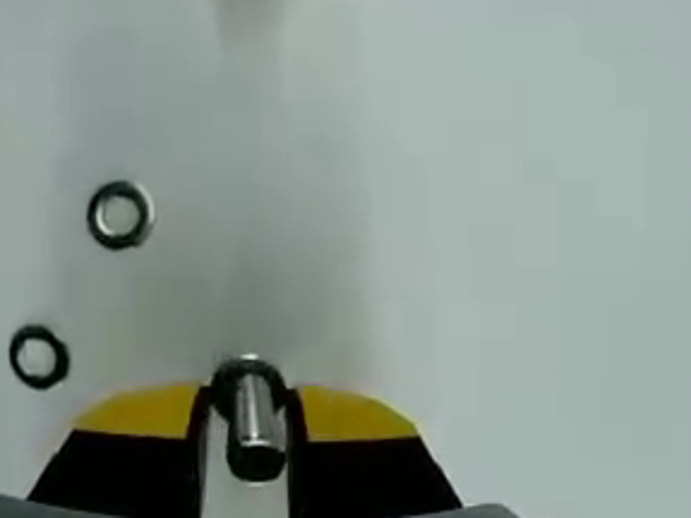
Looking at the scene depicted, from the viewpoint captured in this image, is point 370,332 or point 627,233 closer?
point 370,332

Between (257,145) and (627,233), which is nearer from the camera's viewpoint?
(257,145)

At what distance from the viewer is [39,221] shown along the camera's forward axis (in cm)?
12.6

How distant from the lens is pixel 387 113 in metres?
0.147

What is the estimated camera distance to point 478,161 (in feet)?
0.501

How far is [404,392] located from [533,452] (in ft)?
0.178

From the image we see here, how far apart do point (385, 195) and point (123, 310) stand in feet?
0.263

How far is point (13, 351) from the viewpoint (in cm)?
12.3

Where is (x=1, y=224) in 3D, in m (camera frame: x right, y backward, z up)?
(-0.099, -0.123, 0.007)

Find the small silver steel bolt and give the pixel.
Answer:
(253, 425)

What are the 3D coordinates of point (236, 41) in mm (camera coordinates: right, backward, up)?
(-31, -139, 64)

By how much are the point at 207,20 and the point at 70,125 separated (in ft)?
0.173

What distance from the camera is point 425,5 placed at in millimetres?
152

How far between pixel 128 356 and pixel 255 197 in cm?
5.7

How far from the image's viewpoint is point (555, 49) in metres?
0.162

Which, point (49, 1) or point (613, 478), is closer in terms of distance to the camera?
point (49, 1)

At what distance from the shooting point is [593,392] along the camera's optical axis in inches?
6.27

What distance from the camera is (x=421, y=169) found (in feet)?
0.487
